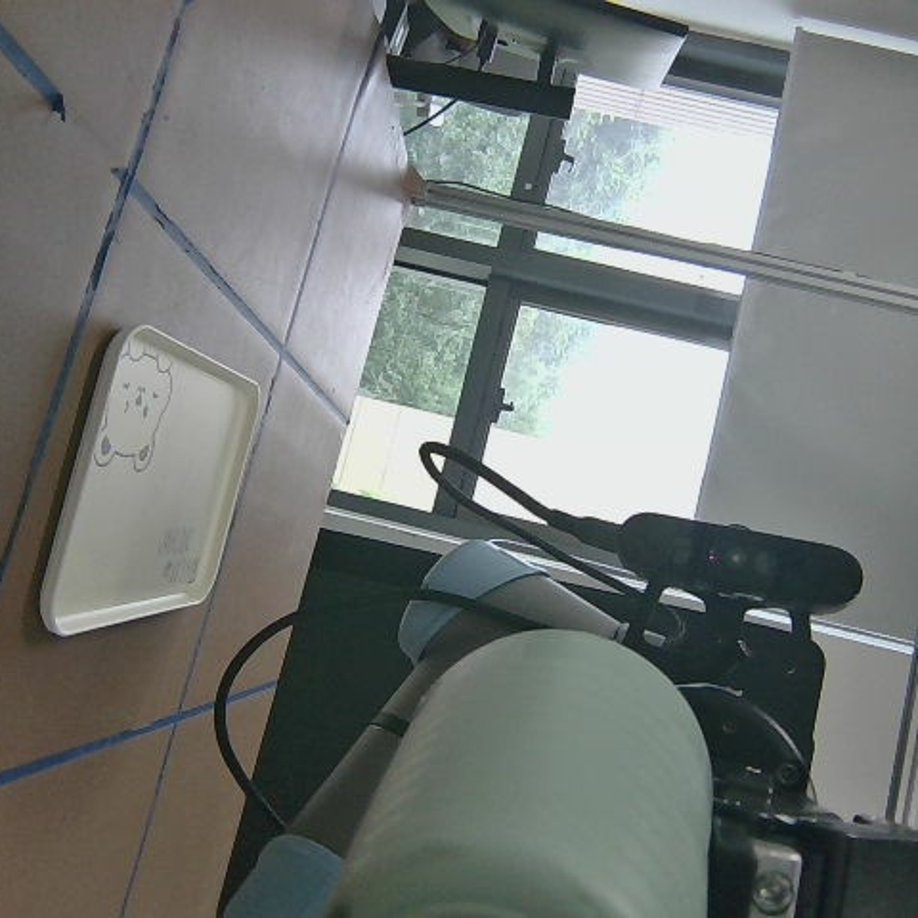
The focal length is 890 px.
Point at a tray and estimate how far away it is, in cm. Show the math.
Position in the image: (167, 444)
Edges: (117, 622), (191, 349)
Apparent span = √((191 - 117)² + (622 - 349)²) = 283 px
Real span ≈ 22.4 cm
Distance from the camera = focal length · real span / apparent span = 890 · 22.4 / 283 = 70.4 cm
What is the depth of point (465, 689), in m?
0.17
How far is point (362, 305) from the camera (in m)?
1.27
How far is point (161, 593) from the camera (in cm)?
79.0
